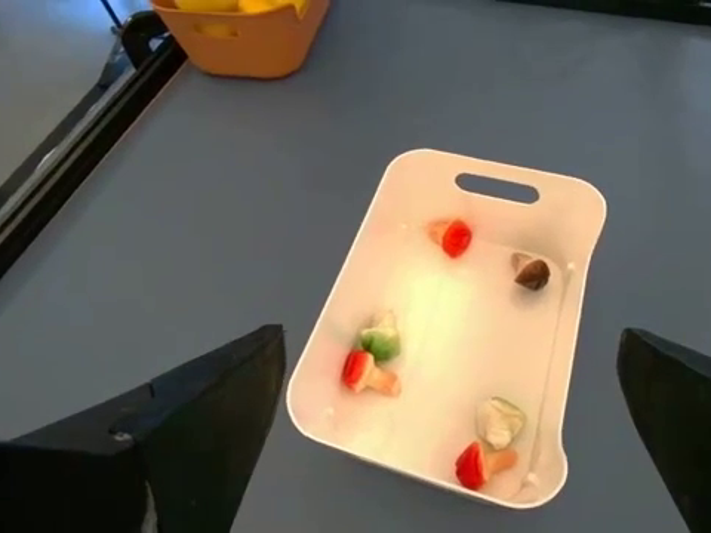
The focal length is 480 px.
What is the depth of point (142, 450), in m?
0.062
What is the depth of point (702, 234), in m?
0.368
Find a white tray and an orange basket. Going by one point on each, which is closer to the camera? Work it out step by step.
White tray: pixel (488, 332), depth ≈ 33.0 cm
Orange basket: pixel (242, 45), depth ≈ 45.6 cm
Compare the depths: 33.0 < 45.6
Closer to the camera: white tray
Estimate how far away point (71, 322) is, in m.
0.361
